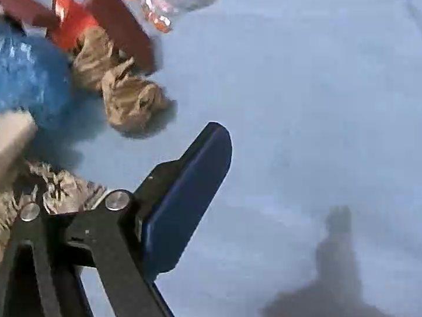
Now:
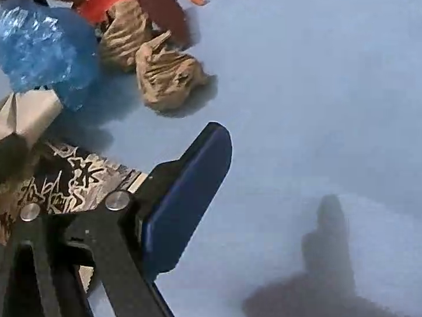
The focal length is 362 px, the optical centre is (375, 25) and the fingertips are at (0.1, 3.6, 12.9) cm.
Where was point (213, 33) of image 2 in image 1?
[176, 59]
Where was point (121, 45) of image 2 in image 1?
[90, 70]
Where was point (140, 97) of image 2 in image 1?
[106, 120]
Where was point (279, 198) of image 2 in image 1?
[247, 215]
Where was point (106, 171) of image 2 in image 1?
[76, 187]
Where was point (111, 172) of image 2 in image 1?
[81, 187]
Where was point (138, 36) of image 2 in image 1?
[105, 62]
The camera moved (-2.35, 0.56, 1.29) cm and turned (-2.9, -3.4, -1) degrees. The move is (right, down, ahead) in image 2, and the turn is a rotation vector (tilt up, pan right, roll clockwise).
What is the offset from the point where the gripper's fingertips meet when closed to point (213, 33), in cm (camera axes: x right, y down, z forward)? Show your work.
In image 1: (176, 59)
Lens distortion: too large to triangulate
Depth: about 27.1 cm
Right of the camera: about -13.1 cm
Down from the camera: about 0.7 cm
From the fingertips = (right, down, depth) - fingertips = (-13.1, 0.7, 27.1) - (0.1, 3.6, 12.9) = (-13.2, -2.9, 14.2) cm
Is that point where the fingertips would close? no
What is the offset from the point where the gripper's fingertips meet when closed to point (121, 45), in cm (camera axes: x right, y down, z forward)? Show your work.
In image 1: (90, 70)
Lens distortion: too large to triangulate
Depth: about 21.5 cm
Right of the camera: about -18.5 cm
Down from the camera: about 1.5 cm
From the fingertips = (right, down, depth) - fingertips = (-18.5, 1.5, 21.5) - (0.1, 3.6, 12.9) = (-18.6, -2.1, 8.6) cm
Is that point where the fingertips would close? no
